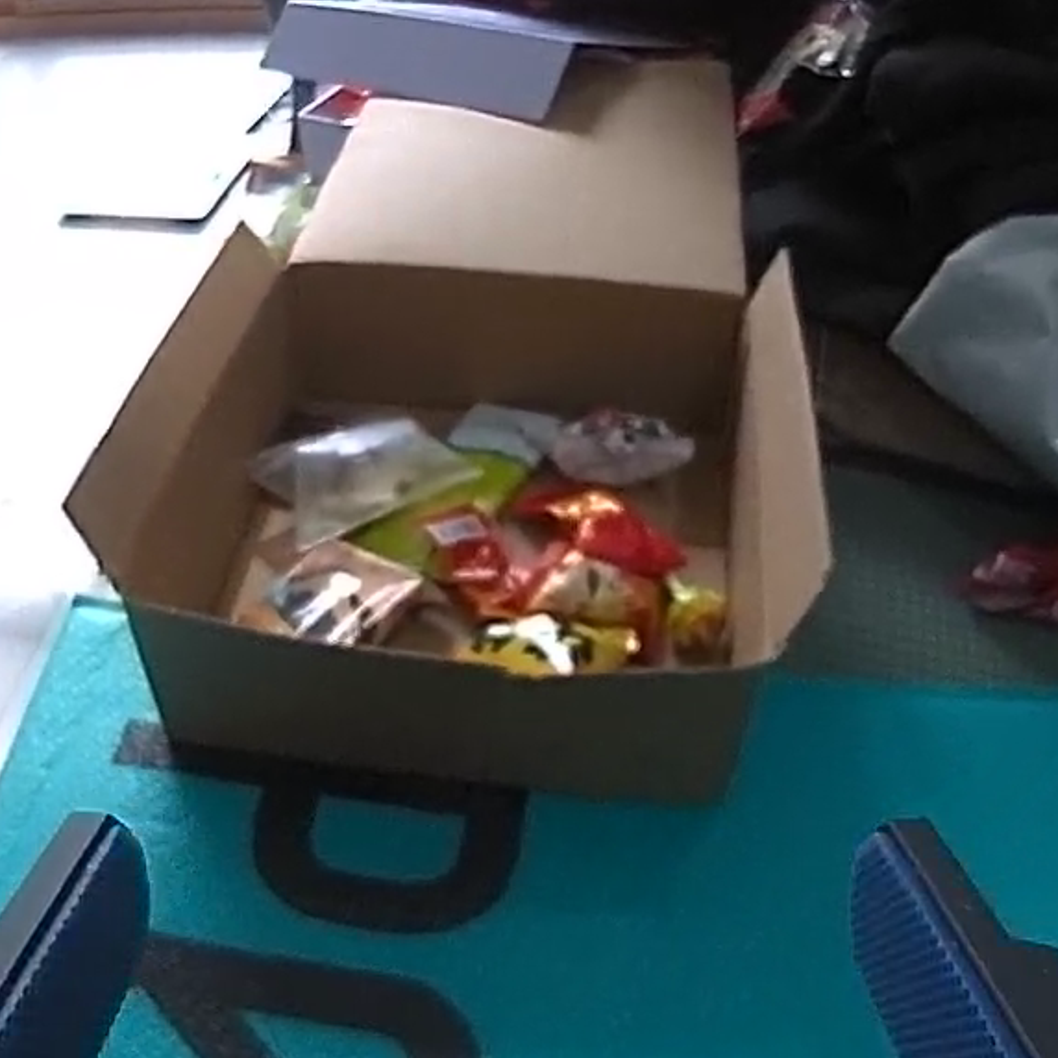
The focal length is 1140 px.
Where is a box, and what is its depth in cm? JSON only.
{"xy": [478, 258], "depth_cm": 55.8}
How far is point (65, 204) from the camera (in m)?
1.603
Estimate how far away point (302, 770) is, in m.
0.446
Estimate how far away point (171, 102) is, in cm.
183.7
